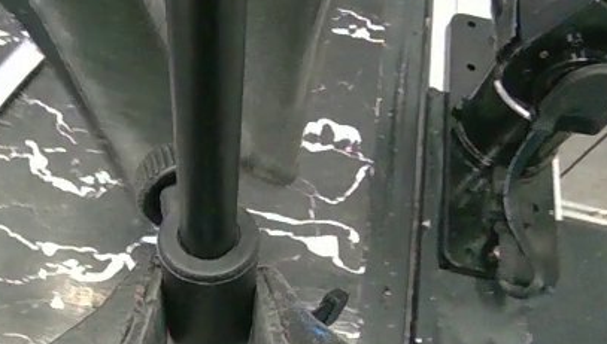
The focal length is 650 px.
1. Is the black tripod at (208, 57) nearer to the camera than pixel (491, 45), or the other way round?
The black tripod at (208, 57)
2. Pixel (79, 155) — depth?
37.2 centimeters
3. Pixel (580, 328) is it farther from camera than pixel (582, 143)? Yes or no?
No
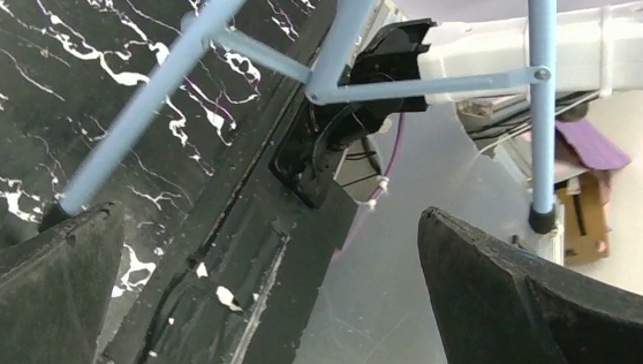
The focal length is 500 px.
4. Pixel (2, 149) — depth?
31.3 centimeters
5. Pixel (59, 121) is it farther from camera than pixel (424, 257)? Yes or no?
Yes
